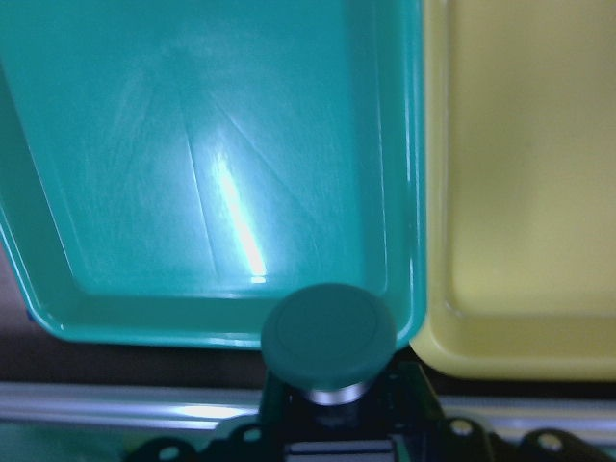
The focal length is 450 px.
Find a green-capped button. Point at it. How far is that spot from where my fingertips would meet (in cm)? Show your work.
Where the fingertips would meet: at (342, 392), depth ≈ 16.0 cm
Green-capped button: at (328, 337), depth ≈ 12.8 cm
Ahead = object depth - fingertip depth = 12.8 - 16.0 = -3.2 cm
Right of the fingertips ≈ -0.6 cm
Down from the fingertips ≈ -2.7 cm
Straight-line distance = √(ahead² + right² + down²) = √((-3.2)² + (-0.6)² + (-2.7)²) = 4.2 cm
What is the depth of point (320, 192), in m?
0.248
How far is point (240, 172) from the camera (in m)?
0.252
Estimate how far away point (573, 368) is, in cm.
23.8
